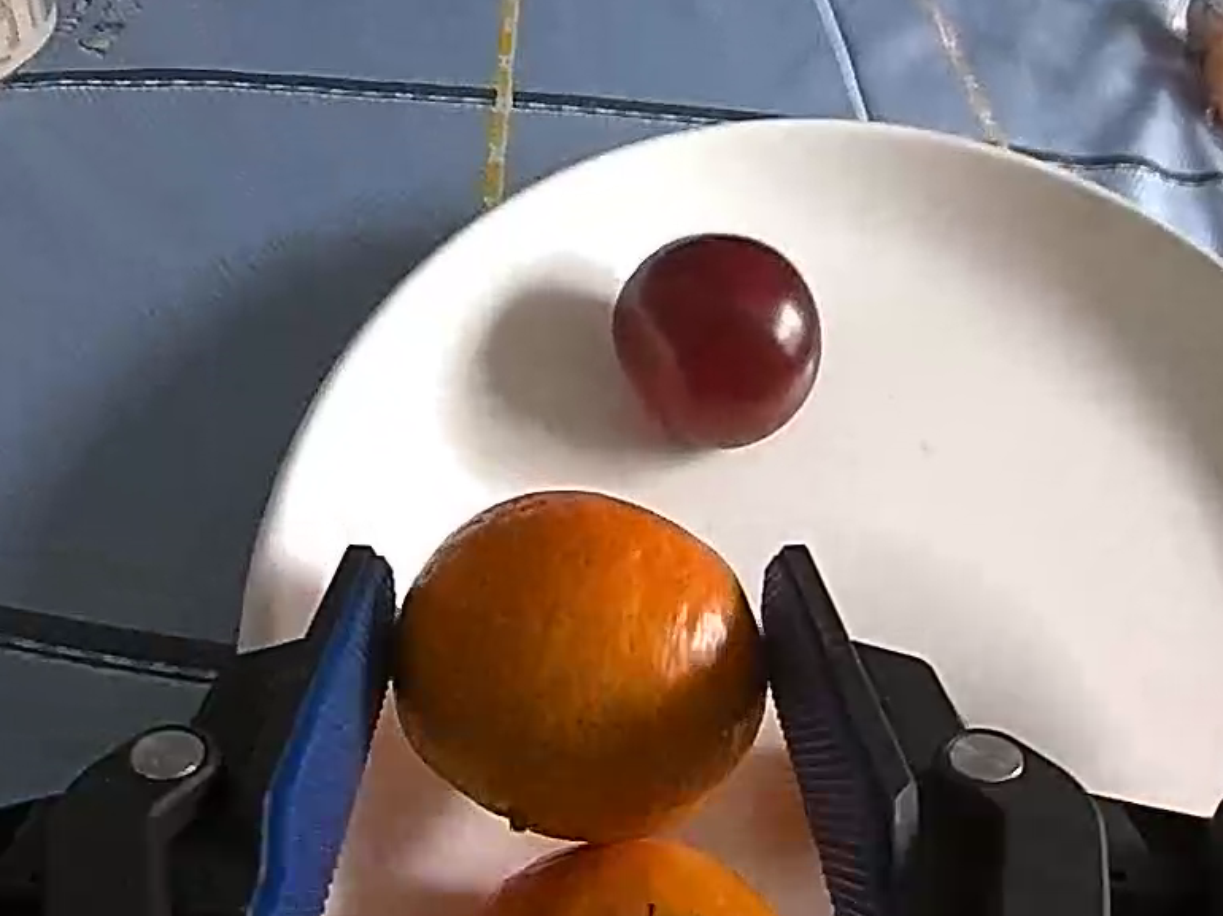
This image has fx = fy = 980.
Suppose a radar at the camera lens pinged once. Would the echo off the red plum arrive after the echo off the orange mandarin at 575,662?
Yes
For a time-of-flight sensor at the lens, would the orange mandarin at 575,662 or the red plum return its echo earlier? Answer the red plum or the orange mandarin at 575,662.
The orange mandarin
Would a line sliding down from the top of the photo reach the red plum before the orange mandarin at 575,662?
Yes
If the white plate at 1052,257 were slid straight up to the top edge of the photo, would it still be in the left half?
No
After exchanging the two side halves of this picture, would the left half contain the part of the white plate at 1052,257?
Yes
